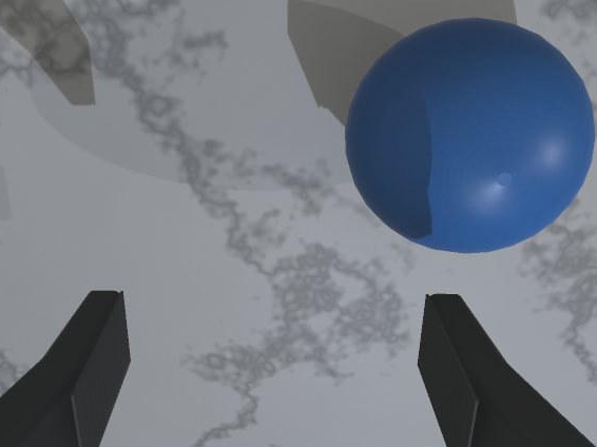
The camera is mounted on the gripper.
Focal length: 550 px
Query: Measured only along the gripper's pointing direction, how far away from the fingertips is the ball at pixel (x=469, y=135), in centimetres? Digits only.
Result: 0.9
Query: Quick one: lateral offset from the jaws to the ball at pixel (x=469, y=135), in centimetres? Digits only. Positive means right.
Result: +4.5
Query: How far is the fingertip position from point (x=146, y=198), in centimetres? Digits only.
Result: 8.9
